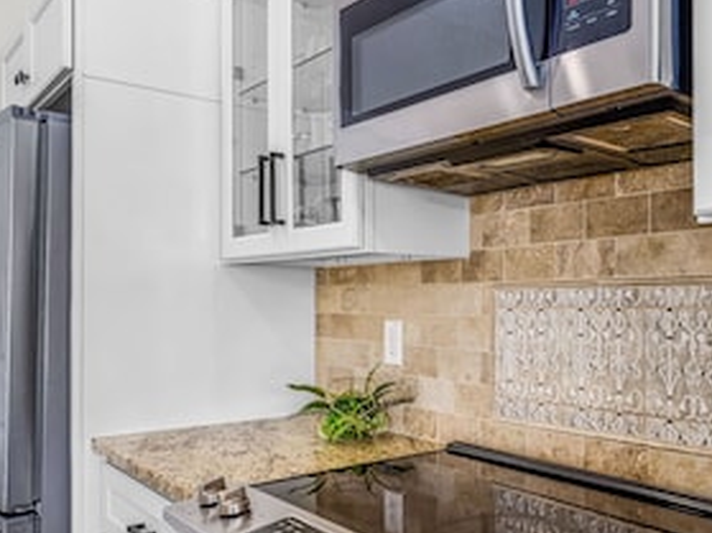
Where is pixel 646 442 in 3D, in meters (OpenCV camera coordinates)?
(0.56, 0.34, 1.34)

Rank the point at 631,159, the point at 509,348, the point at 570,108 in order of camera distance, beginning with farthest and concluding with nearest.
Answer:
1. the point at 509,348
2. the point at 631,159
3. the point at 570,108

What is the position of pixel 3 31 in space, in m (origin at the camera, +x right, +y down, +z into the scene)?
(-1.22, -0.83, 2.89)

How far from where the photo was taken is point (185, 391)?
214 centimetres

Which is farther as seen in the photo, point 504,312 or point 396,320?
point 396,320

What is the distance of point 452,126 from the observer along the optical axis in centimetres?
125

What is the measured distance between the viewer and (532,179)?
1.56m

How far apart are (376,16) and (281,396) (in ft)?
4.14

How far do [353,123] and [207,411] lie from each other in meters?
1.04

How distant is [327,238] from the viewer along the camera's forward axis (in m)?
1.73

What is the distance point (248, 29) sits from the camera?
212cm

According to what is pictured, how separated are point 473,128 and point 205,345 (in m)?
1.24

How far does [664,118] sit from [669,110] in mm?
38

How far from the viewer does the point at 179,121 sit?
217 centimetres

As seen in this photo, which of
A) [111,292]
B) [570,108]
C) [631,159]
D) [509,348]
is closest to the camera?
[570,108]

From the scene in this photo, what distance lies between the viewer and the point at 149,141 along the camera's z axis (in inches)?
83.6

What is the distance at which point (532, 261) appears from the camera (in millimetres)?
1621

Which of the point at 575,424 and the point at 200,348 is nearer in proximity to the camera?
the point at 575,424

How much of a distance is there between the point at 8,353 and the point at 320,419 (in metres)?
0.81

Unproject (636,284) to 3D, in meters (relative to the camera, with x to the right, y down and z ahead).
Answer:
(0.55, 0.03, 1.38)

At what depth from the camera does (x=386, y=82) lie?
143cm

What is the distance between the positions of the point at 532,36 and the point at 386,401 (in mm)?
1212
